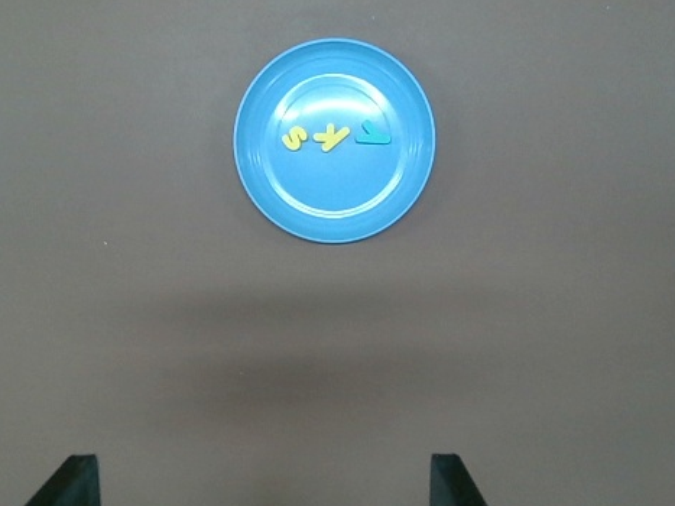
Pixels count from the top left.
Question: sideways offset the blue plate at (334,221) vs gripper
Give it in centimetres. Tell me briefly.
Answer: Estimate: 4.3 cm to the right.

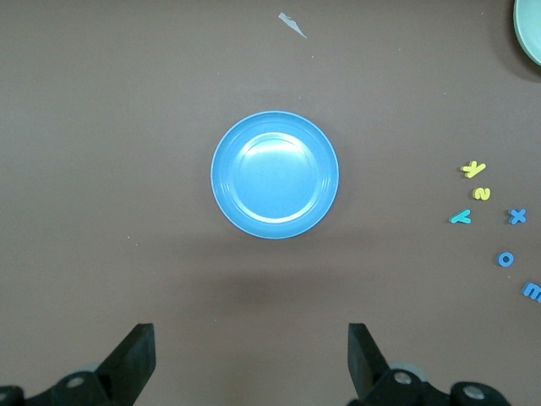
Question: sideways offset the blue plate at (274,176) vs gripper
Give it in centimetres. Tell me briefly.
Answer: Estimate: 1.2 cm to the right.

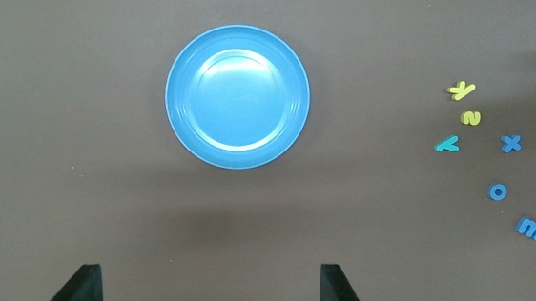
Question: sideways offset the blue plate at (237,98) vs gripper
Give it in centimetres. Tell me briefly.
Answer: Estimate: 1.2 cm to the right.

